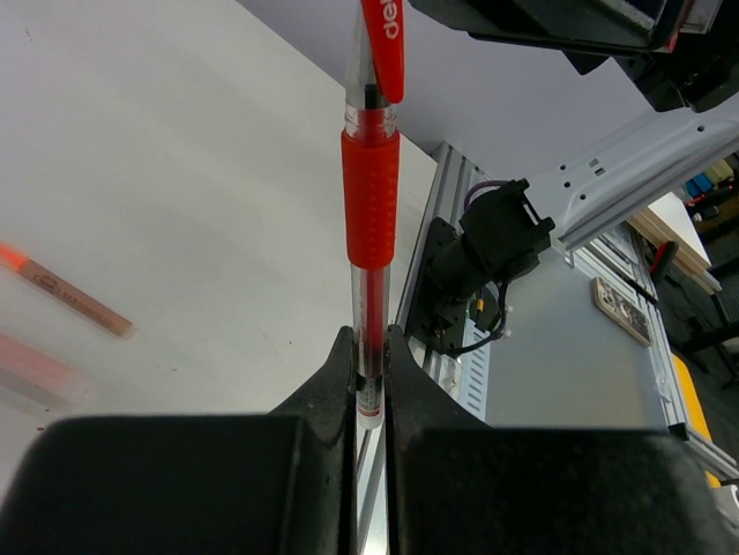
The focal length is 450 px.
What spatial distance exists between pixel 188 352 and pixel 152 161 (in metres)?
0.182

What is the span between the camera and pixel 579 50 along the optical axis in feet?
0.358

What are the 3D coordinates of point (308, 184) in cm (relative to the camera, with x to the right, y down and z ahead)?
(-7.5, -10.6, 50.5)

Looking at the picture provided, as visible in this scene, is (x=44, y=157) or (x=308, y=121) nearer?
(x=44, y=157)

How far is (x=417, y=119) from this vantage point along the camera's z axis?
737 millimetres

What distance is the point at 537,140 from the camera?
72.2 centimetres

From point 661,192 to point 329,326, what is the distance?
1.967 ft

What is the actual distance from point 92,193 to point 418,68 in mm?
504

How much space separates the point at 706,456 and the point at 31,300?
864 mm

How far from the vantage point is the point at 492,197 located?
0.445 metres

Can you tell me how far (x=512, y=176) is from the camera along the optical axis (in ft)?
2.539

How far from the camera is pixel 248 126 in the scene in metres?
0.495

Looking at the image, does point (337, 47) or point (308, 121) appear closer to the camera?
point (308, 121)

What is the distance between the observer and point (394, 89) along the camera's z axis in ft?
0.237

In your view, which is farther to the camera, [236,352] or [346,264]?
[346,264]

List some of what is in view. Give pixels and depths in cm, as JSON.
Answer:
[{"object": "cap", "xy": [381, 46], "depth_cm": 6.6}, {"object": "red grip", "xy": [370, 197], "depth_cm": 8.5}]

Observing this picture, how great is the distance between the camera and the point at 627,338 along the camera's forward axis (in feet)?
2.557

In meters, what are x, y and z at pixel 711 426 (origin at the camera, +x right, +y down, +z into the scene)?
(2.122, 0.926, 2.828)
